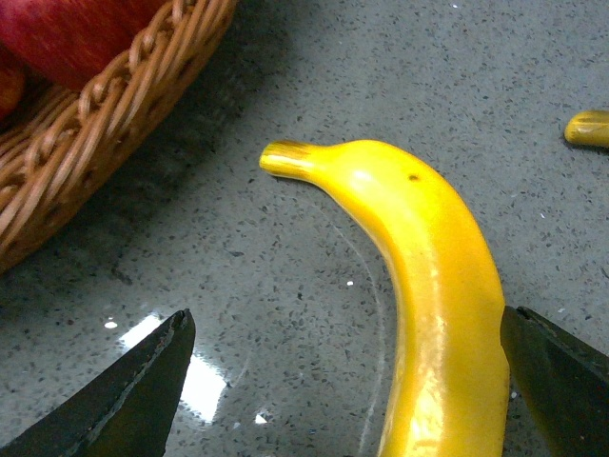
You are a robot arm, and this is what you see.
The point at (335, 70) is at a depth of 20.5 cm.
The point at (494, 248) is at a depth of 17.4 cm.
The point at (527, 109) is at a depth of 19.7 cm.
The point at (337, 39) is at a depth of 21.2 cm.
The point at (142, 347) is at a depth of 8.3 cm.
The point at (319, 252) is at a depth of 17.3 cm.
